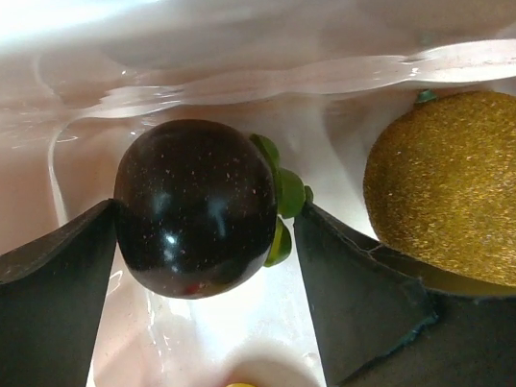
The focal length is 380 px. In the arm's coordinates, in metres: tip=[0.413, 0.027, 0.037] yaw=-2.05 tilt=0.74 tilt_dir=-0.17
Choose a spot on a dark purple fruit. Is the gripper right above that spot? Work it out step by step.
Dark purple fruit: pixel (190, 205)
Spot straight below the gripper: (204, 204)
Error right in the image ≈ 0.004 m
Error up in the image ≈ 0.010 m
Image right, in the arm's axes = (cos(yaw), sin(yaw)) = (cos(-2.05), sin(-2.05)) = (-0.461, -0.887)
Image up, in the arm's axes = (-sin(yaw), cos(yaw)) = (0.887, -0.461)
Move = error right × image right + error up × image up = 0.004 × (-0.461, -0.887) + 0.010 × (0.887, -0.461) = (0.007, -0.008) m
Goal = tip + move = (0.413, 0.027) + (0.007, -0.008) = (0.420, 0.019) m
Distance to move = √(0.007² + (-0.008)²) = 0.011 m
Lined up (within 0.02 m)? 0.011 < 0.02, so yes
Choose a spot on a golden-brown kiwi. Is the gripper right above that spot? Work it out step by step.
Golden-brown kiwi: pixel (446, 184)
Spot straight below the gripper: (204, 204)
Error right in the image ≈ 0.077 m
Error up in the image ≈ 0.020 m
Image right, in the arm's axes = (cos(yaw), sin(yaw)) = (cos(-2.05), sin(-2.05)) = (-0.461, -0.887)
Image up, in the arm's axes = (-sin(yaw), cos(yaw)) = (0.887, -0.461)
Move = error right × image right + error up × image up = 0.077 × (-0.461, -0.887) + 0.020 × (0.887, -0.461) = (-0.018, -0.078) m
Goal = tip + move = (0.413, 0.027) + (-0.018, -0.078) = (0.395, -0.051) m
Distance to move = √((-0.018)² + (-0.078)²) = 0.080 m
Lined up (within 0.02 m)? 0.080 ≥ 0.02, so no
